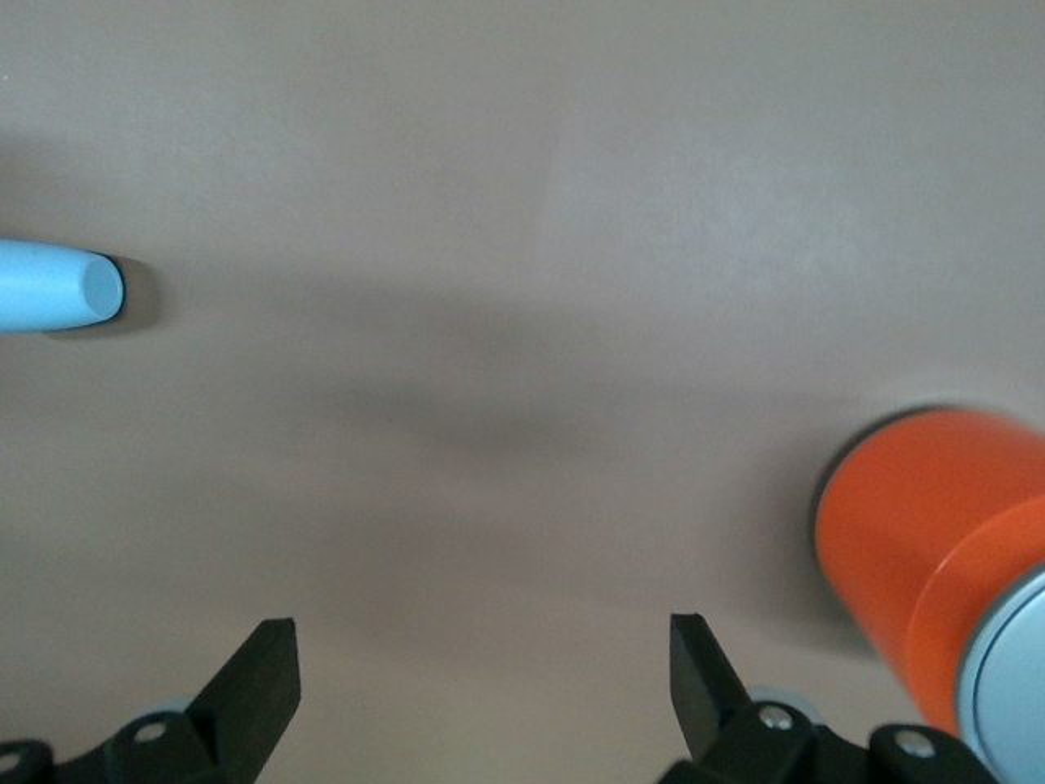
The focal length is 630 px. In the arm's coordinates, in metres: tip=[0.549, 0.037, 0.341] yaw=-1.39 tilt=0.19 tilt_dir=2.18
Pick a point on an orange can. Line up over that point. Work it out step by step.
Orange can: at (931, 505)
Where the gripper would land: (583, 386)
Offset right in the image ≈ 0.205 m
Offset up in the image ≈ -0.042 m
Image right, in the arm's axes = (cos(yaw), sin(yaw)) = (cos(-1.39), sin(-1.39)) = (0.180, -0.984)
Image up, in the arm's axes = (-sin(yaw), cos(yaw)) = (0.984, 0.180)
Move = offset right × image right + offset up × image up = 0.205 × (0.180, -0.984) + (-0.042) × (0.984, 0.180) = (-0.004, -0.209) m
New position = tip + move = (0.549, 0.037) + (-0.004, -0.209) = (0.545, -0.172) m
Length of the move = √((-0.004)² + (-0.209)²) = 0.209 m
Lined up already (within 0.02 m)? 0.209 ≥ 0.02, so no
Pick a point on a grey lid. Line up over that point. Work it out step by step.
Grey lid: at (1000, 698)
Where the gripper would land: (583, 386)
Offset right in the image ≈ 0.208 m
Offset up in the image ≈ -0.106 m
Image right, in the arm's axes = (cos(yaw), sin(yaw)) = (cos(-1.39), sin(-1.39)) = (0.180, -0.984)
Image up, in the arm's axes = (-sin(yaw), cos(yaw)) = (0.984, 0.180)
Move = offset right × image right + offset up × image up = 0.208 × (0.180, -0.984) + (-0.106) × (0.984, 0.180) = (-0.067, -0.224) m
New position = tip + move = (0.549, 0.037) + (-0.067, -0.224) = (0.482, -0.187) m
Length of the move = √((-0.067)² + (-0.224)²) = 0.234 m
Lined up already (within 0.02 m)? 0.234 ≥ 0.02, so no
